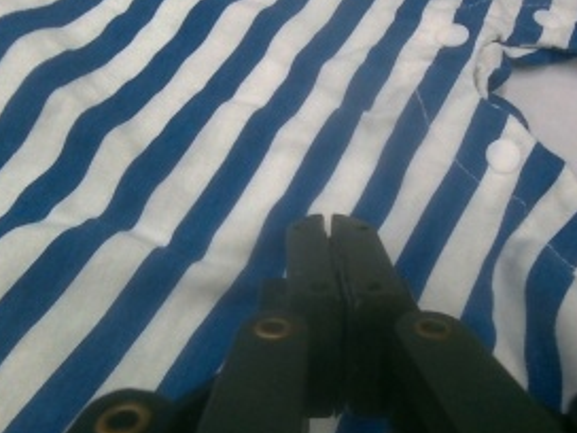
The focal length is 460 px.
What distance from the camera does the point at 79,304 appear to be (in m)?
0.094

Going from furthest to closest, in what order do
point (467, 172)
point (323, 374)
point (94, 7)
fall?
1. point (94, 7)
2. point (467, 172)
3. point (323, 374)

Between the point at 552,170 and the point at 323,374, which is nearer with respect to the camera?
the point at 323,374

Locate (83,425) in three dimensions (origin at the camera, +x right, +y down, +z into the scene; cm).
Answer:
(-2.5, 2.6, 5.6)

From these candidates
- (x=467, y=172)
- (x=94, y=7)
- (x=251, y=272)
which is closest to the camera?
(x=251, y=272)

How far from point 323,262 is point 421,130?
6.8 cm

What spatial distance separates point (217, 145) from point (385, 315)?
2.78 inches

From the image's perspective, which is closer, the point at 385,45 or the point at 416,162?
the point at 416,162

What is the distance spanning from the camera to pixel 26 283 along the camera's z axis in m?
0.094

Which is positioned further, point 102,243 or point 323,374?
point 102,243

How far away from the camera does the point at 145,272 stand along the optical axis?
9.8 centimetres

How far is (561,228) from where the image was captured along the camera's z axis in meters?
0.118

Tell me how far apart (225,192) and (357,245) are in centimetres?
3.9

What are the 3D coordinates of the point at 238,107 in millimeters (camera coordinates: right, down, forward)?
(-15, -32, 137)

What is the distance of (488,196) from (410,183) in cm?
2.1

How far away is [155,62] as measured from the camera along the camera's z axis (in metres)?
0.146

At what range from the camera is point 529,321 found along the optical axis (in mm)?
103

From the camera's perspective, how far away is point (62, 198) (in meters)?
0.111

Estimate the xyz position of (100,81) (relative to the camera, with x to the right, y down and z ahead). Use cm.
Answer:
(-5.7, -4.1, 13.8)

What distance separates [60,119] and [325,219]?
7.7cm

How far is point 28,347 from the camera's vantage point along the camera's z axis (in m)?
0.089

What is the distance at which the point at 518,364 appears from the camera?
0.098m

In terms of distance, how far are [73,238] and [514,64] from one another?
0.152 meters
